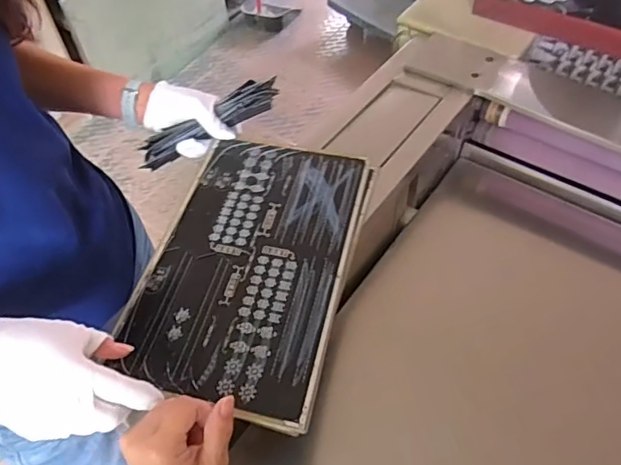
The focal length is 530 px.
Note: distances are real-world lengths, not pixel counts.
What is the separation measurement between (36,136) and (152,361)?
23.9 cm

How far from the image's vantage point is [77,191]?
57.4 cm

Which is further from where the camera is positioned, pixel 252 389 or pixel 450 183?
pixel 450 183

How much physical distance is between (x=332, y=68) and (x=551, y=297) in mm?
1923

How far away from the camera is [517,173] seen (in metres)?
0.816

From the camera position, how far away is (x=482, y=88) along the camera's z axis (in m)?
0.765

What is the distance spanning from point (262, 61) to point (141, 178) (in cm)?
89.0

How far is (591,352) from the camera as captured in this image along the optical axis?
82.5 centimetres

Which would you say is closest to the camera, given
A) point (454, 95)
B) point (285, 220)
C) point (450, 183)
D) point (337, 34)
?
point (285, 220)

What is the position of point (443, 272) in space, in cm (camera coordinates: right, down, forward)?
(23.6, 7.1, 94.8)

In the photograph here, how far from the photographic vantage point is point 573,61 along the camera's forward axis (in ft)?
2.955

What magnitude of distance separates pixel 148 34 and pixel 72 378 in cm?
215.5

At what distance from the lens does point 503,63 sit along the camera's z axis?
782 mm

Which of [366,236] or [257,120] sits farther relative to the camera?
[257,120]

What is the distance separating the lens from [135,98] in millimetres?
676

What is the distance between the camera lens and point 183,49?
8.194ft

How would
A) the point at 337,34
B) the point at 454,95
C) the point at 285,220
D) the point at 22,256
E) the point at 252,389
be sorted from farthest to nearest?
the point at 337,34 → the point at 454,95 → the point at 285,220 → the point at 22,256 → the point at 252,389

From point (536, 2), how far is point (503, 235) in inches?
14.99

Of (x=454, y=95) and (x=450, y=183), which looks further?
(x=450, y=183)

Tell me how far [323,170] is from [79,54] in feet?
5.950

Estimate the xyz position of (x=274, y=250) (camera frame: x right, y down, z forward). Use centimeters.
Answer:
(-3.8, 1.9, 56.6)

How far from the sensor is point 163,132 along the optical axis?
697 mm

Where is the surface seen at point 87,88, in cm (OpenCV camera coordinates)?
(-28.9, -18.6, 68.9)
